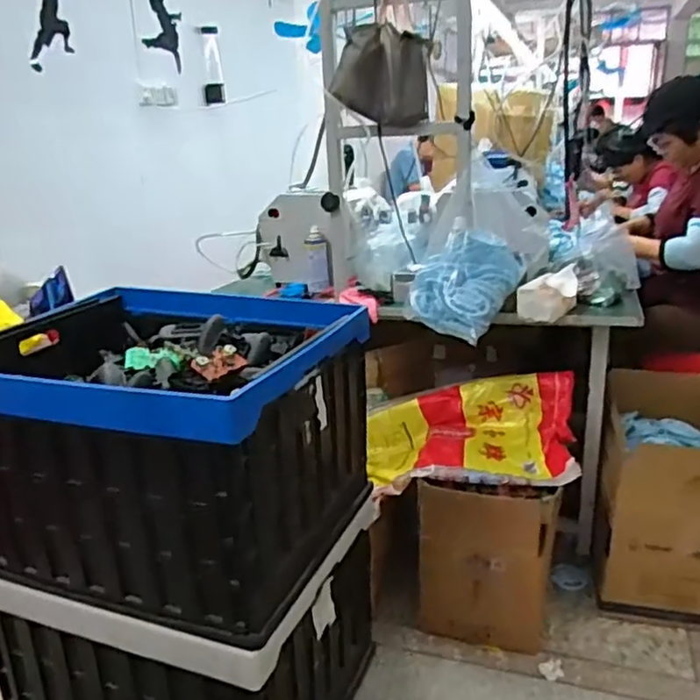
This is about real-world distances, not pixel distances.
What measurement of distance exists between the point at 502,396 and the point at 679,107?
0.856m

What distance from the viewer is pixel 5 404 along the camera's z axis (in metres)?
1.003

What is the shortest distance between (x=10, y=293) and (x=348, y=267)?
3.756 ft

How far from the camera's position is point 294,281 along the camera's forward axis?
72.89 inches

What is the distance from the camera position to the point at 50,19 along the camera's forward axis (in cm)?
229.6

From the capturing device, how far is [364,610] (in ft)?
4.751

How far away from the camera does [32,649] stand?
1.211m

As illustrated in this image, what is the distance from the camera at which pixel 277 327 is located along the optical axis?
4.265 ft

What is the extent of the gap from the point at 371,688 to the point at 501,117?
196.5cm

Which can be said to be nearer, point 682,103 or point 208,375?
point 208,375

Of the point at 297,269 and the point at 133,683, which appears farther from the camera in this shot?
the point at 297,269

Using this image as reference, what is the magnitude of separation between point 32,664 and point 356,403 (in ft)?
2.592

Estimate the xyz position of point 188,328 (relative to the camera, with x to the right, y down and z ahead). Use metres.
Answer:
(-0.308, -0.041, 1.236)

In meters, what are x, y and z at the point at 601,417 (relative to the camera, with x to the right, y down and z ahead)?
(0.624, 0.167, 1.613)

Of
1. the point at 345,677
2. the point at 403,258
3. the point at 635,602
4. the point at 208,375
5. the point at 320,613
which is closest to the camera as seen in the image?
the point at 208,375

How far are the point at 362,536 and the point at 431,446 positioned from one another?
1.066 feet

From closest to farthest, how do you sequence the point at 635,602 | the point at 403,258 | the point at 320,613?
the point at 320,613 → the point at 635,602 → the point at 403,258

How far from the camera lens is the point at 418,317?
5.052 feet

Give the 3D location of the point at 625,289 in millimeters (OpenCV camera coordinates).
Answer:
(684, -151, 1610)

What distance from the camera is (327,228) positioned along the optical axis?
1.731 metres

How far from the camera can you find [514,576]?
1423mm

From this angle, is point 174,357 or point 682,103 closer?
point 174,357

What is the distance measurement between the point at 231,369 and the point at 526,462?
78.5 centimetres
